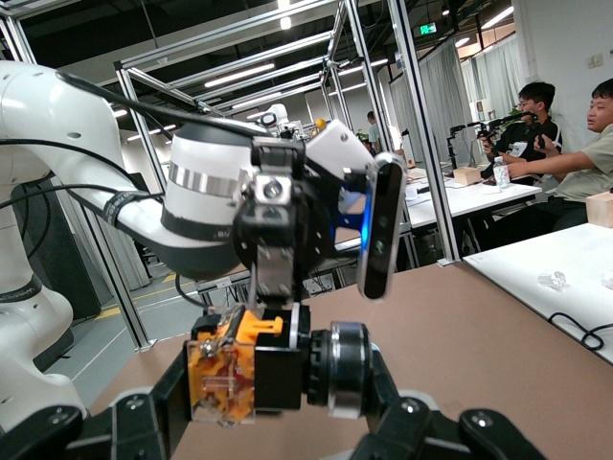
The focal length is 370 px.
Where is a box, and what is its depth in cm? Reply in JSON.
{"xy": [599, 205], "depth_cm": 125.6}
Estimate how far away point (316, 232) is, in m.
0.26
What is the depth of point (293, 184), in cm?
23.4
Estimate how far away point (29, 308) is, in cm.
63.5
